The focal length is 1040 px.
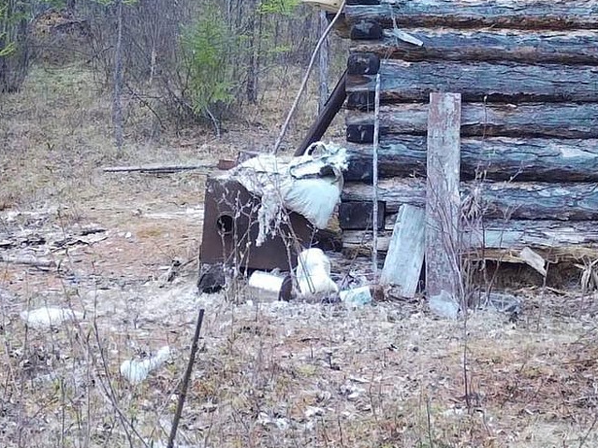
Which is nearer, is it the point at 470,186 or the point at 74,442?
the point at 74,442

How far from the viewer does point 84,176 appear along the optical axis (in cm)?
1427

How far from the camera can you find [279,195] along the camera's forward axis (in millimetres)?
8157

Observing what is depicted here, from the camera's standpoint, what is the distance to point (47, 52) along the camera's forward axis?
964 inches

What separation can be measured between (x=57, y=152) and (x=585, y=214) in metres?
10.2

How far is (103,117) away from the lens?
19168mm

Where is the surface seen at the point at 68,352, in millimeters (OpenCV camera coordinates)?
(-1402, 781, 6260)

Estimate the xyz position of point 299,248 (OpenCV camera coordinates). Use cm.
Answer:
(0, 19, 812)

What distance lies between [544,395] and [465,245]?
1840 millimetres

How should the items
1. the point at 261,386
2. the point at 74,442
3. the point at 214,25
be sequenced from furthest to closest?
the point at 214,25, the point at 261,386, the point at 74,442

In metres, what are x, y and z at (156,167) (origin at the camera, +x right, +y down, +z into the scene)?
(-2.05, -0.81, 14.83)

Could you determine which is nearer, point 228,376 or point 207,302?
point 228,376

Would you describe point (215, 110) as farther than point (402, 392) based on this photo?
Yes

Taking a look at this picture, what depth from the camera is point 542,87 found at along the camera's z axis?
8.12 m

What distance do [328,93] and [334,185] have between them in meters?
10.2

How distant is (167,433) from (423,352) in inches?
83.3

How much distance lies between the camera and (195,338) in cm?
255

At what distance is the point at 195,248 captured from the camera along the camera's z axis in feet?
32.4

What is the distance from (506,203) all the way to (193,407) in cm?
369

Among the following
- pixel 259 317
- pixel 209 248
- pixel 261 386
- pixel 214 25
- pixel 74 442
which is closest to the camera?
pixel 74 442

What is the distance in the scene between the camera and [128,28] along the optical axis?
1981cm

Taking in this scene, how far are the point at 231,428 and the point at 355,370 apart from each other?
1214 mm

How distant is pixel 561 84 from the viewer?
8.10 metres
